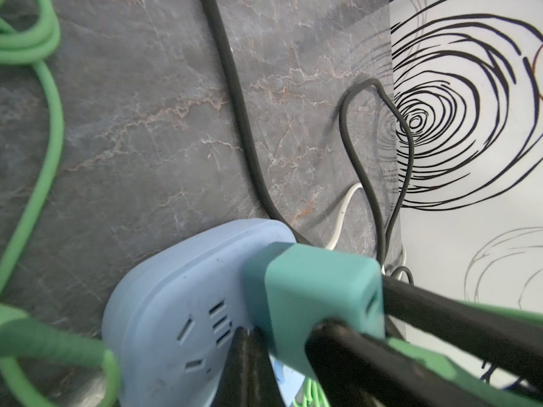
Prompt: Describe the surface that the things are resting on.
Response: It is a dark grey, marble-patterned surface with pale and brownish veins.

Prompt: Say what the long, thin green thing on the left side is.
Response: A green cable

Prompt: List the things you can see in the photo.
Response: A teal block, a pale blue plastic object with slots, green, black and white cables, dark gripper fingers, and a white surface with black swirling lines are in view.

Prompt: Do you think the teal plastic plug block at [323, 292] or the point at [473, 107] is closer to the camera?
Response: The teal plastic plug block at [323, 292].

